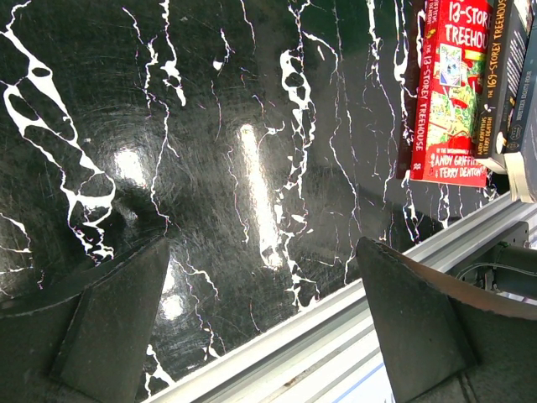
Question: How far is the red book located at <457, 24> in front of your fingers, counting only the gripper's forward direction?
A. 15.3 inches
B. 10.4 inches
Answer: B. 10.4 inches

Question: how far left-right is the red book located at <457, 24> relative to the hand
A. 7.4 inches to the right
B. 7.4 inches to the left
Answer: A. 7.4 inches to the right

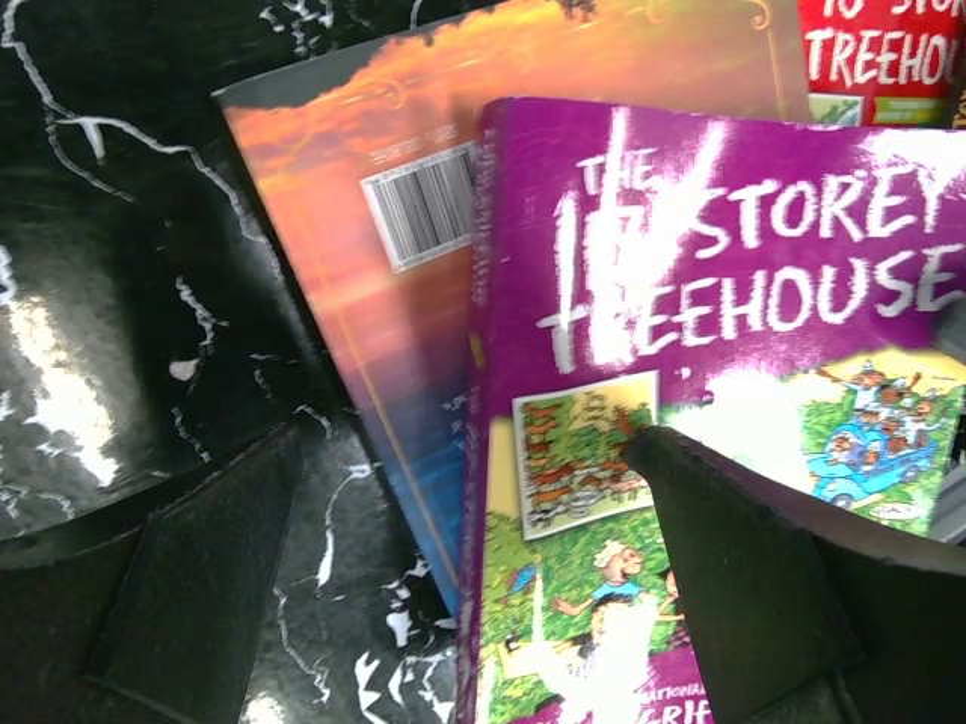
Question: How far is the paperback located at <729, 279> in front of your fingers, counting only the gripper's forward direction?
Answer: 1.0 inches

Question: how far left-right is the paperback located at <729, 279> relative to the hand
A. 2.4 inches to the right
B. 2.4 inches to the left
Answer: A. 2.4 inches to the right

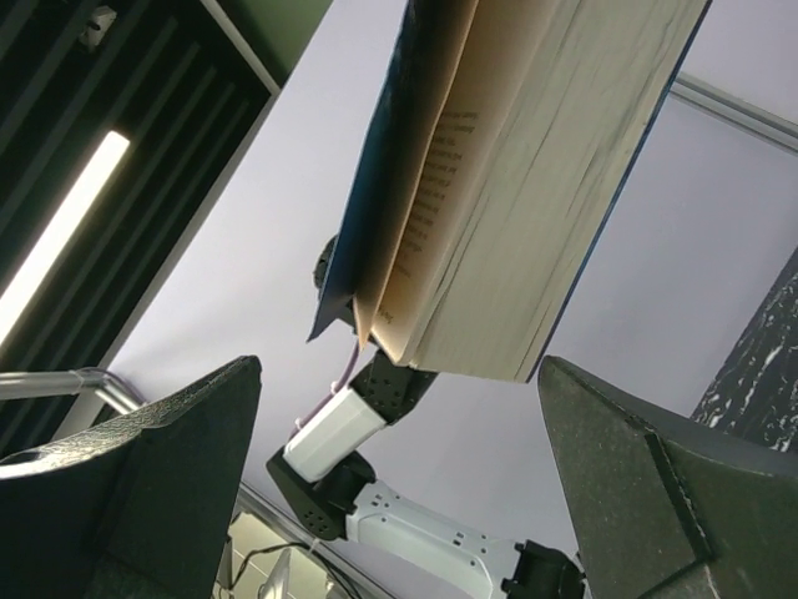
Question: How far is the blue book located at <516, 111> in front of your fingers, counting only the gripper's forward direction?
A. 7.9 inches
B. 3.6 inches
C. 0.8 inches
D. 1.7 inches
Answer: D. 1.7 inches

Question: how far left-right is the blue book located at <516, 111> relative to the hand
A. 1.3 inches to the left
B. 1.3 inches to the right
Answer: B. 1.3 inches to the right

